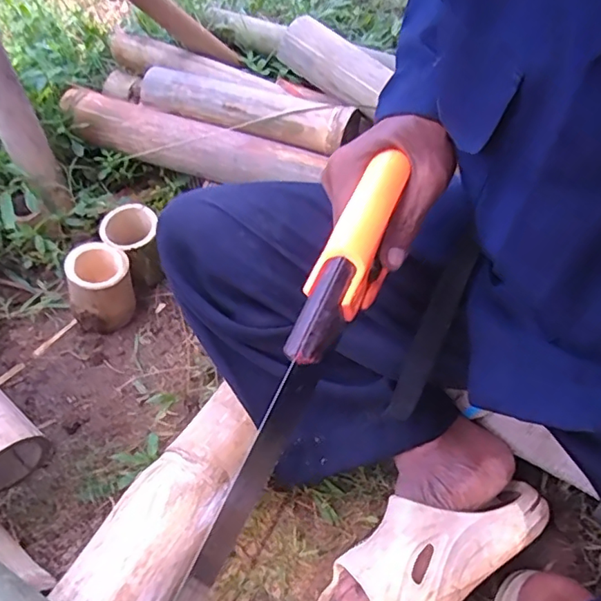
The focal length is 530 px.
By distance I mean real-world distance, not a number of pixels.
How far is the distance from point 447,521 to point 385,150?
35.7 cm

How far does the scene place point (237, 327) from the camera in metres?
0.535

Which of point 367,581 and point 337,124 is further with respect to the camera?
point 337,124

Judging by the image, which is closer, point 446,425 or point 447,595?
point 447,595

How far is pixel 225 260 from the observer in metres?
0.523

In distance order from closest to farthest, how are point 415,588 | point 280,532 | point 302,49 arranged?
point 415,588 < point 280,532 < point 302,49

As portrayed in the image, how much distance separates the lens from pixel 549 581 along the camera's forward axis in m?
0.496

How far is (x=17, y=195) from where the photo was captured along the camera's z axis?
30.60 inches

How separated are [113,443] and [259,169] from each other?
422 millimetres

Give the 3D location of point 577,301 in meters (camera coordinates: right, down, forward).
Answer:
(0.151, 0.001, 0.291)

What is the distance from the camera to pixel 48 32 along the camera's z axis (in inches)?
34.80

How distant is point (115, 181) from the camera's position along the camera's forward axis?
85.5 cm

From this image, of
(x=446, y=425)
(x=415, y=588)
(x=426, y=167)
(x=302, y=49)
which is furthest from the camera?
(x=302, y=49)

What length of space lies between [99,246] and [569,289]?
603 millimetres

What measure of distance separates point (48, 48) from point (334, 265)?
0.772 m

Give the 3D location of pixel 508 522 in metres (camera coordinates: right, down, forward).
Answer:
(0.202, 0.215, 0.518)

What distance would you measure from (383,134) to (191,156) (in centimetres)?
49.4

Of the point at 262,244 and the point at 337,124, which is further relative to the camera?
the point at 337,124

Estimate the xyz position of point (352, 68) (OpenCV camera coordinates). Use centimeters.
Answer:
(7.5, -33.1, 76.2)

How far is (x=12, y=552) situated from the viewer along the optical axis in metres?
0.474

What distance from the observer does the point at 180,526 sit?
0.471m

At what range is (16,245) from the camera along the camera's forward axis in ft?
2.606

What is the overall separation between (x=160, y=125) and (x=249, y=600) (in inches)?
25.24
